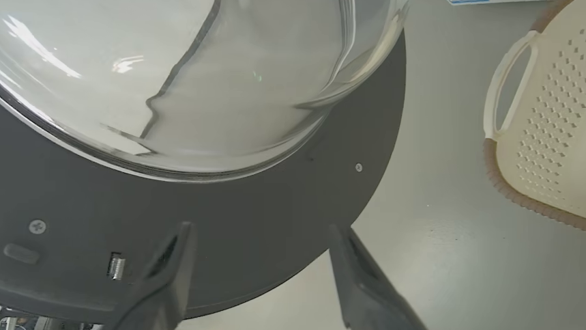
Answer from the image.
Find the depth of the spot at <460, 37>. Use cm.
Somewhere near 57.9 centimetres.
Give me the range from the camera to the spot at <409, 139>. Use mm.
Its depth is about 601 millimetres.
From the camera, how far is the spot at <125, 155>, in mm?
Looks like 181 millimetres.
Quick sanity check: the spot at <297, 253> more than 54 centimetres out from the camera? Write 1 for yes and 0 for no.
0
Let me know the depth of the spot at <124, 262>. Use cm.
Approximately 16.9 centimetres.
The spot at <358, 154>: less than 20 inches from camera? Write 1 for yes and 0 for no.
1
